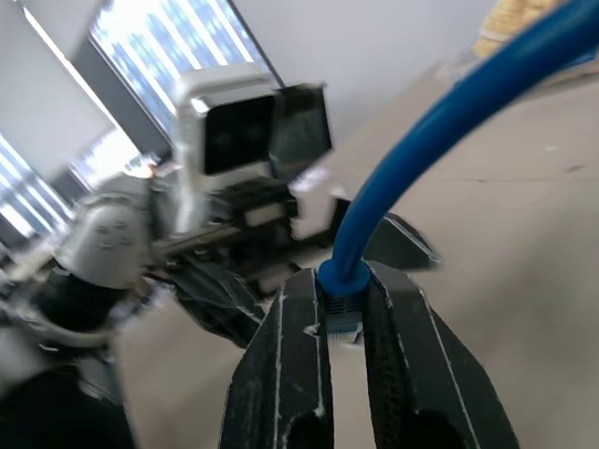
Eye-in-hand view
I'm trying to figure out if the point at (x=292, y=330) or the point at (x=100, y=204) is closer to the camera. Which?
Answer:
the point at (x=292, y=330)
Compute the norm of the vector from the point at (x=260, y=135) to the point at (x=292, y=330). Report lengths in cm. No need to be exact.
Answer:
16 cm
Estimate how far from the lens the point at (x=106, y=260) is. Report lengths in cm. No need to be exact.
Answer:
28 cm
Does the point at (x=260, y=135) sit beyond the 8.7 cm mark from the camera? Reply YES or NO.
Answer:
YES
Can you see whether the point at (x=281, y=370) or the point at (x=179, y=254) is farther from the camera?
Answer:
the point at (x=179, y=254)
